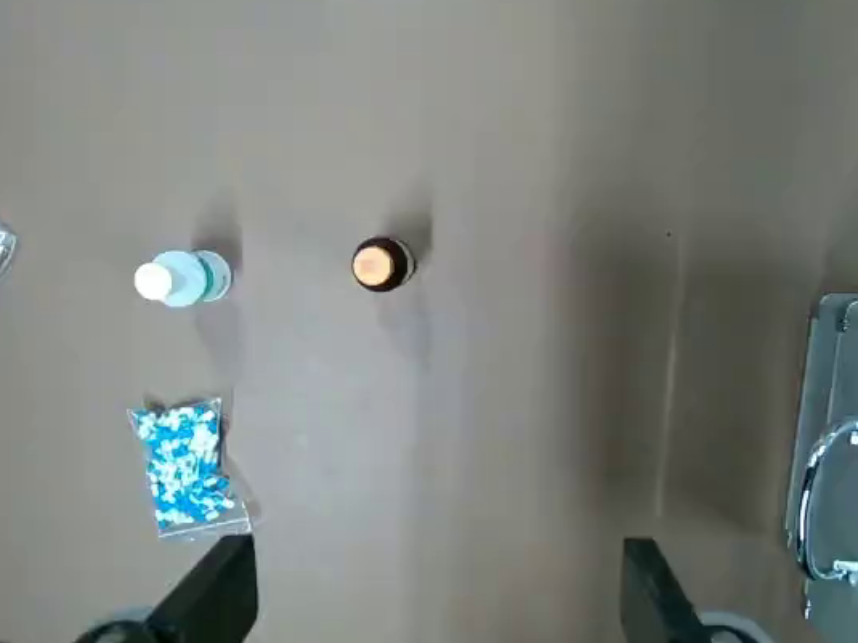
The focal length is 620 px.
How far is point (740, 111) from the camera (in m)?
0.544
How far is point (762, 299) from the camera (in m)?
0.568
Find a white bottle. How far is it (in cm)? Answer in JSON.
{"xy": [175, 278], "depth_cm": 48.4}
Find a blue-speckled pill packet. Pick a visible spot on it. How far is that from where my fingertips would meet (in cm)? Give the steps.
Where the fingertips would meet: at (442, 547), depth ≈ 15.6 cm
Blue-speckled pill packet: at (185, 465), depth ≈ 58.9 cm
Ahead = object depth - fingertip depth = 58.9 - 15.6 = 43.3 cm
Right of the fingertips ≈ -26.8 cm
Down from the fingertips ≈ 6.4 cm
Straight-line distance = sqrt(ahead^2 + right^2 + down^2) = sqrt(43.3^2 + (-26.8)^2 + 6.4^2) = 51.3 cm
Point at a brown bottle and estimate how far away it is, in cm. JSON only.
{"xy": [382, 265], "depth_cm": 47.4}
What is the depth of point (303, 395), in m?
0.587
